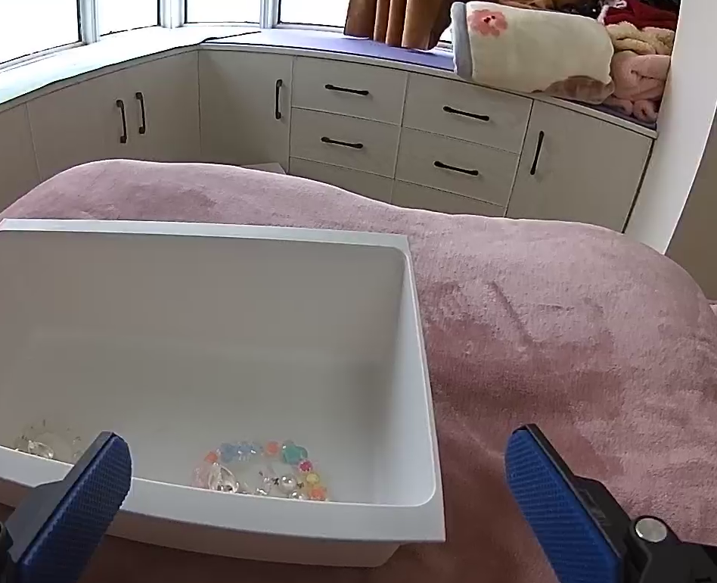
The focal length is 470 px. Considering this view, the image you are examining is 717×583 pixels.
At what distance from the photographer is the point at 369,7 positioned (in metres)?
1.528

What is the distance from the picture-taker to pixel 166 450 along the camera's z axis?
259mm

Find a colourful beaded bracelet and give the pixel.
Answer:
(264,469)

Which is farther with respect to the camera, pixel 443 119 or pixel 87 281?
pixel 443 119

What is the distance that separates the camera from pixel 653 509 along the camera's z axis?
7.69 inches

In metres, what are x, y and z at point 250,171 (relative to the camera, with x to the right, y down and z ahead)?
(-0.121, -0.137, 0.508)

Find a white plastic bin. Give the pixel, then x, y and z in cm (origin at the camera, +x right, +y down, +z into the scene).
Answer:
(419, 370), at (2.8, 3.6, 20.9)

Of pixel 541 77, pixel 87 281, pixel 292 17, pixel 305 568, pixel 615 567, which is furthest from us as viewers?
pixel 292 17

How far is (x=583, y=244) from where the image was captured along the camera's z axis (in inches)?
16.02

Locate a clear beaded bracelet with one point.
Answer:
(45, 444)

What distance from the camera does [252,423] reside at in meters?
0.284

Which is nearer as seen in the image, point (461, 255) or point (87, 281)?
point (87, 281)

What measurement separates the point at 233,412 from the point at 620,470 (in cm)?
24.3

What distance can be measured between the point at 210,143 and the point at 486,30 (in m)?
0.991

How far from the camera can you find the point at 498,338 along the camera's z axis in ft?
1.057

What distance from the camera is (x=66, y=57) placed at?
1178 millimetres

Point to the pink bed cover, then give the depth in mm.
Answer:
[585,363], 288 mm

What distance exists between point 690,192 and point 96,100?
1.449 meters

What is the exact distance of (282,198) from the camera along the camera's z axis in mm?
463

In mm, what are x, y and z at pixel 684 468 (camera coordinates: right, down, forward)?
(196, 102, 210)

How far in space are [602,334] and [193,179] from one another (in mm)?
429
